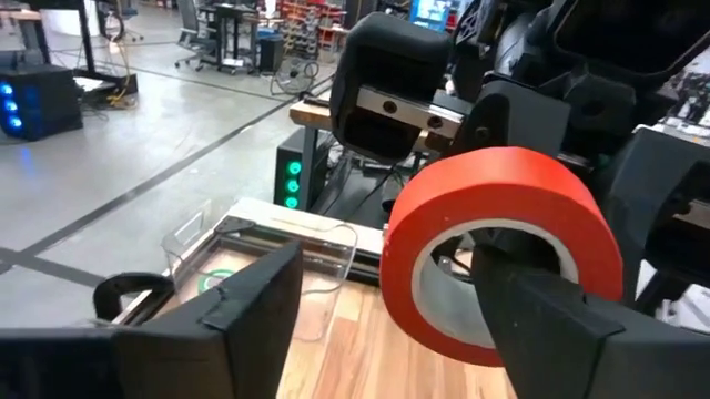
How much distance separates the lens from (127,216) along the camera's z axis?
2154 mm

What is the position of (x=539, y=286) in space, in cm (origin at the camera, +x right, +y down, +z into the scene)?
(3.9, 1.8, 7.7)

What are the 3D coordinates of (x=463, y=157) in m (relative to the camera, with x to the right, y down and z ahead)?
(0.029, -0.013, 0.100)

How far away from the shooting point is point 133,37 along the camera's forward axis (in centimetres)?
515.5

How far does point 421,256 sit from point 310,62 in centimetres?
523.1

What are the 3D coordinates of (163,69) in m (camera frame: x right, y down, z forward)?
(-2.819, -1.951, 5.179)

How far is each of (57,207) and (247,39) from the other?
3937mm

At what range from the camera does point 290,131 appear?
3.938 metres

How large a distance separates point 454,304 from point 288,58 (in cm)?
545.5

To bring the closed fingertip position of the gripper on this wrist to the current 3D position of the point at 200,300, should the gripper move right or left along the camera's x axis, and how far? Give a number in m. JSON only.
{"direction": "left", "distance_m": 0.040}

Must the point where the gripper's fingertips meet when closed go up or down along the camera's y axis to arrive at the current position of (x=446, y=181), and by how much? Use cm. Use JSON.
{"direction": "up", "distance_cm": 2.5}

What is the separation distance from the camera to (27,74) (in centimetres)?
272.1

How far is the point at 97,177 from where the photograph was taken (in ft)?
8.159

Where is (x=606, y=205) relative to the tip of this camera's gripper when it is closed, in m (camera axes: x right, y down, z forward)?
(0.071, -0.018, 0.007)

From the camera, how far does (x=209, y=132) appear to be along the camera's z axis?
11.713 ft

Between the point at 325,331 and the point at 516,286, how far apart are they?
494 mm

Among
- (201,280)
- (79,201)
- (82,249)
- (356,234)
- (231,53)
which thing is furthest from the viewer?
(231,53)

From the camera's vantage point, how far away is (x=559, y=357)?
0.069 meters

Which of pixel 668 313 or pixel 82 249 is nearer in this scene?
pixel 668 313

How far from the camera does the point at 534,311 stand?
7.7 cm

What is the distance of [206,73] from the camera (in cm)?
529.0

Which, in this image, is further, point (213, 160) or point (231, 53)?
point (231, 53)

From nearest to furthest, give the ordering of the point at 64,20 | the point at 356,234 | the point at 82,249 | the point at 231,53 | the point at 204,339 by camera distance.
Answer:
the point at 204,339 → the point at 356,234 → the point at 82,249 → the point at 64,20 → the point at 231,53

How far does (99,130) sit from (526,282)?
3.982 m

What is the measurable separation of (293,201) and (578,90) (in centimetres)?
211.4

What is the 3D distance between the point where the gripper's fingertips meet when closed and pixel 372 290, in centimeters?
54.3

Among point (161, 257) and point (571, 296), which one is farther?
point (161, 257)
